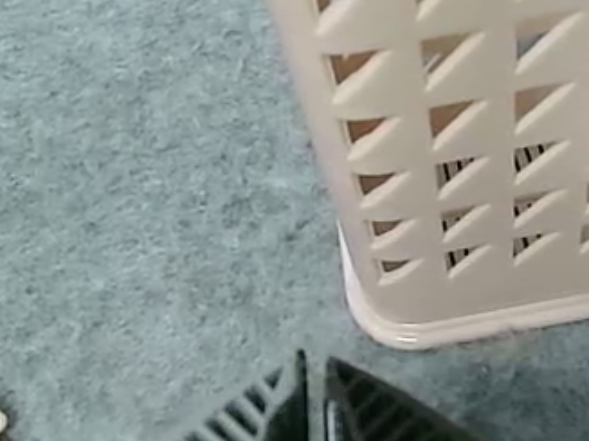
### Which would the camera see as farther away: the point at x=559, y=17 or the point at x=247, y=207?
The point at x=247, y=207.

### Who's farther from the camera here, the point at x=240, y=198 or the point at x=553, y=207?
The point at x=240, y=198.

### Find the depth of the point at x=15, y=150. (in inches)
10.7 inches.

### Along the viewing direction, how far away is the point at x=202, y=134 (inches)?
10.1 inches.

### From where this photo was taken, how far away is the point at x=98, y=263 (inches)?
9.4 inches.

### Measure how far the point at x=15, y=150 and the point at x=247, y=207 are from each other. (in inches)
3.4 inches.

